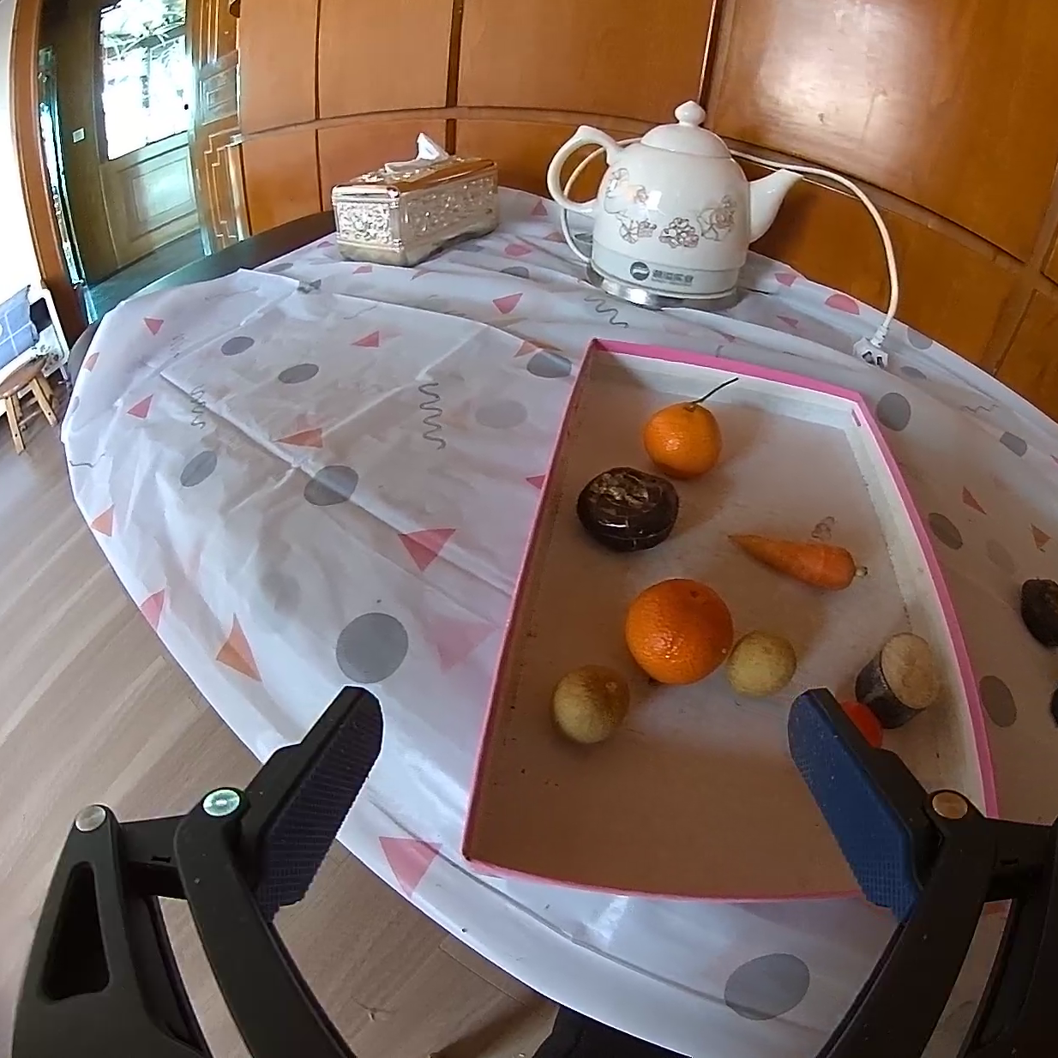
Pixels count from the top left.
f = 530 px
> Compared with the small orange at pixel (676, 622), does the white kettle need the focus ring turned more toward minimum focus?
no
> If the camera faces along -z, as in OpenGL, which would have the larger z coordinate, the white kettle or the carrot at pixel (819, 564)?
the carrot
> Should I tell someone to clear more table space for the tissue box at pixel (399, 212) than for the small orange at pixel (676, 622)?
yes
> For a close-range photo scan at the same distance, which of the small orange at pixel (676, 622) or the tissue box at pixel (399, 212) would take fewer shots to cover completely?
the small orange
